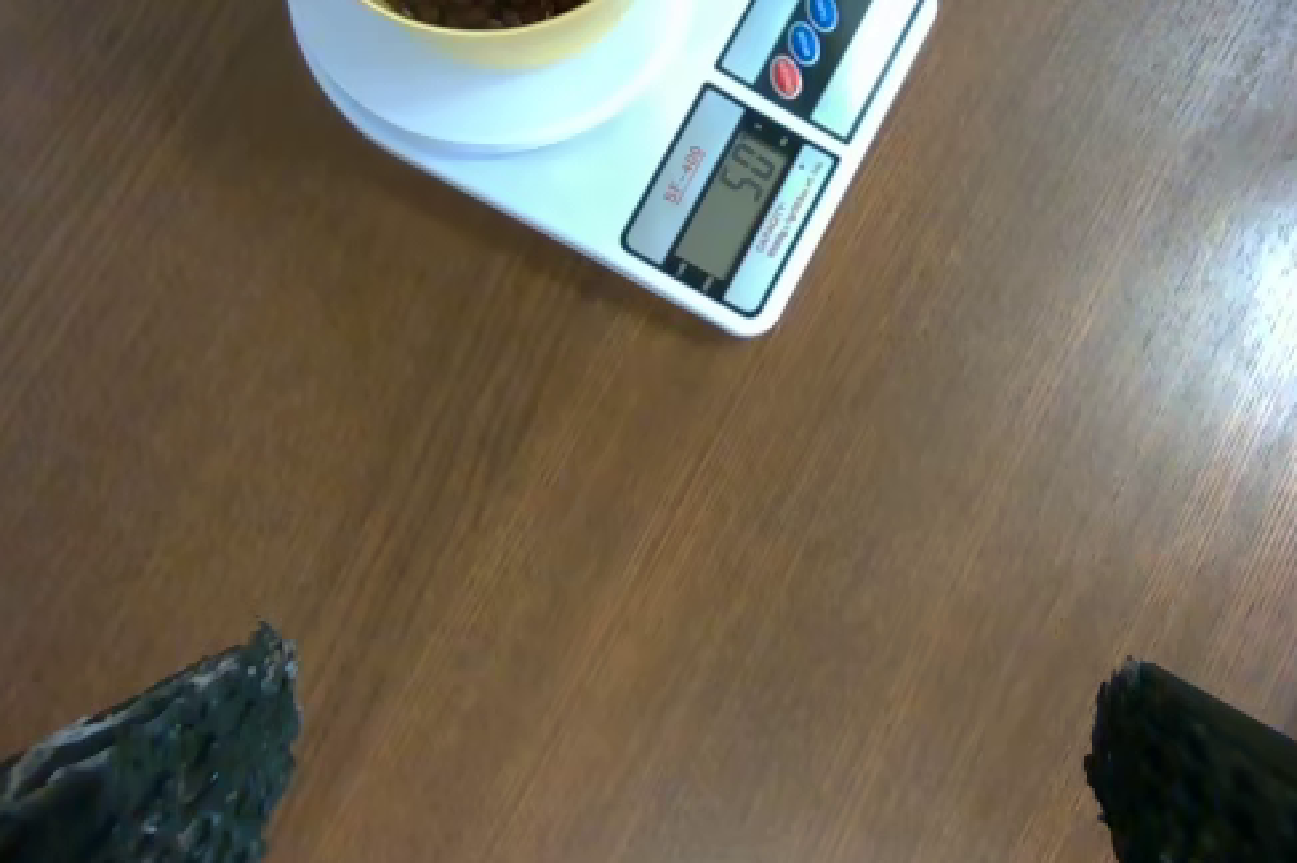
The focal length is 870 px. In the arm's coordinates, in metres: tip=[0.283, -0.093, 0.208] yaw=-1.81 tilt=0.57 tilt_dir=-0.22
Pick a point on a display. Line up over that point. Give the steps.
Display: pixel (747, 185)
Spot straight below the gripper: (712, 558)
Offset right in the image: about 0.011 m
Offset up in the image: about 0.132 m
Image right, in the arm's axes = (cos(yaw), sin(yaw)) = (cos(-1.81), sin(-1.81)) = (-0.237, -0.972)
Image up, in the arm's axes = (-sin(yaw), cos(yaw)) = (0.972, -0.237)
Move = offset right * image right + offset up * image up = 0.011 * (-0.237, -0.972) + 0.132 * (0.972, -0.237) = (0.126, -0.042) m
Target = tip + move = (0.283, -0.093) + (0.126, -0.042) = (0.409, -0.135) m
Length of the move = sqrt(0.126^2 + (-0.042)^2) = 0.133 m
Lined up to begin with (within 0.02 m)? 0.133 >= 0.02, so no
